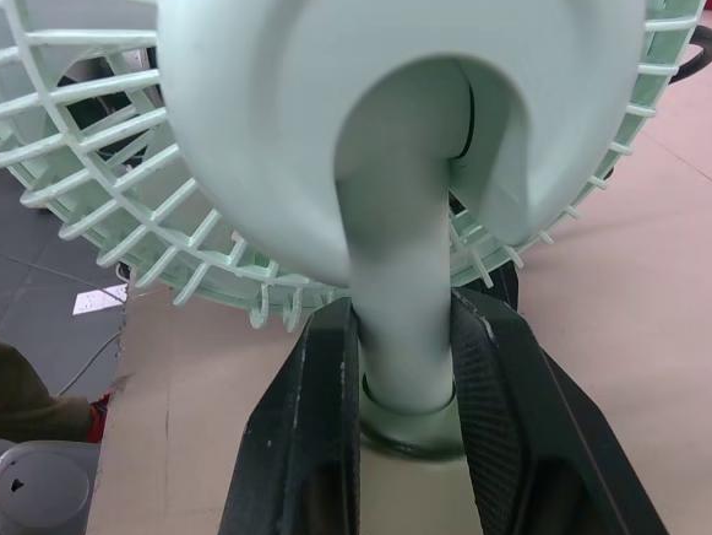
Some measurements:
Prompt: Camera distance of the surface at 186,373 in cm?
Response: roughly 23.7 cm

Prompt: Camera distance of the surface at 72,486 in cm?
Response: roughly 33.1 cm

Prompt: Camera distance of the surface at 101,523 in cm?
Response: roughly 18.8 cm

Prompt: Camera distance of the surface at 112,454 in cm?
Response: roughly 20.9 cm

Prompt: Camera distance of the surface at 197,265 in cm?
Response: roughly 10.3 cm

